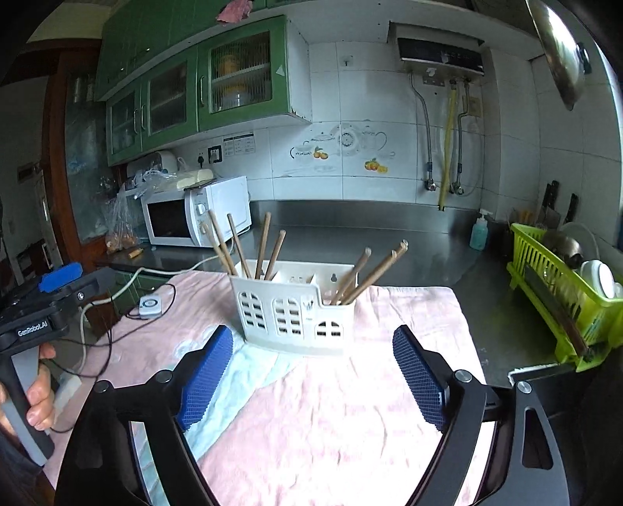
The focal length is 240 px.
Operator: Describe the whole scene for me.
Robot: This is a kitchen with a dark countertop, white wall tiles and green cabinets. A white plastic basket with wooden sticks in it stands on a pink and pale blue cloth, between two black gripper fingers with blue pads. A microwave sits behind it to the left, and a green dish rack is on the right.
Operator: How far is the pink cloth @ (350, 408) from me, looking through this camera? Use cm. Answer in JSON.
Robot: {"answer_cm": 27.5}
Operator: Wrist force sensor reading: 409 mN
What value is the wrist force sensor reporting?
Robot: The wrist force sensor reads 409 mN.
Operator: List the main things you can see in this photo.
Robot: basket, wooden sticks, cloth, microwave, dish rack, cabinets, water heater
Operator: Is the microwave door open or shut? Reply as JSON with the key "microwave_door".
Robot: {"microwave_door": "shut"}
